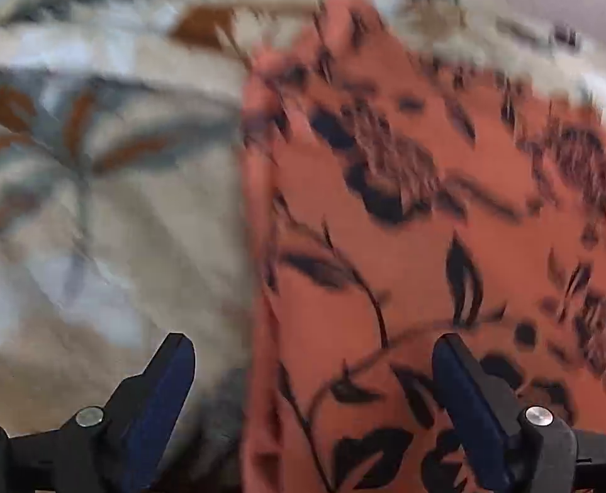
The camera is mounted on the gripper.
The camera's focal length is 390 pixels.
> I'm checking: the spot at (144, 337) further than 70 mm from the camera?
yes
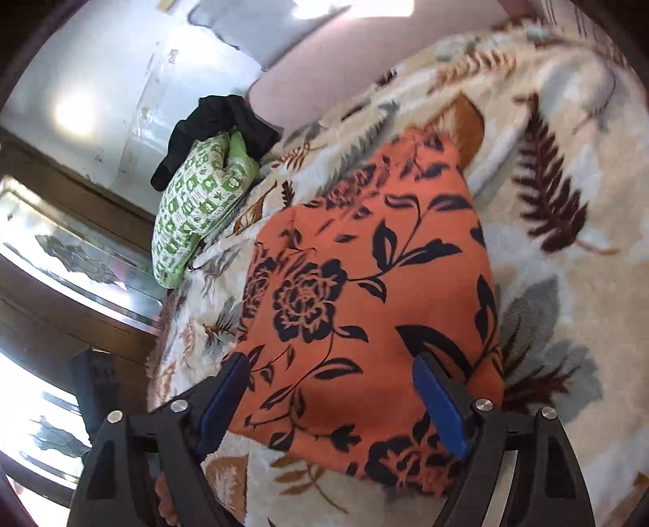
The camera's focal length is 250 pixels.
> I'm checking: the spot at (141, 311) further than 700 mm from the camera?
yes
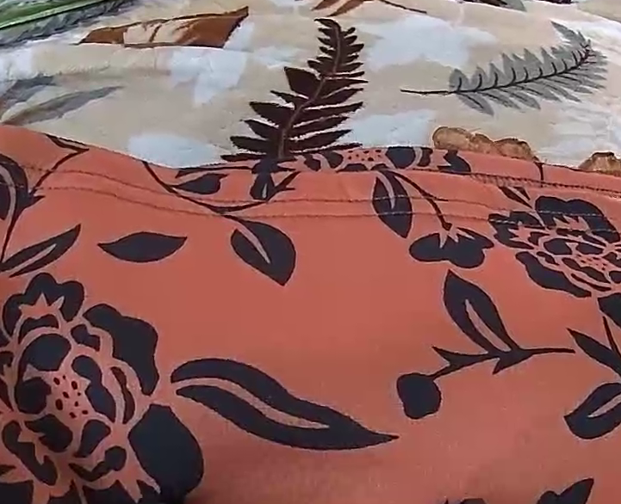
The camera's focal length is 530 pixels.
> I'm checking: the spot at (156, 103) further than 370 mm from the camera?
no
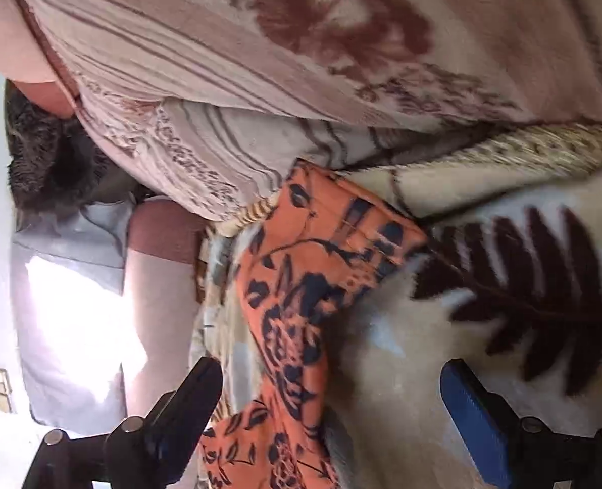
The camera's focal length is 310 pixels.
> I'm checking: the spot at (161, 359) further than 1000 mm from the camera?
no
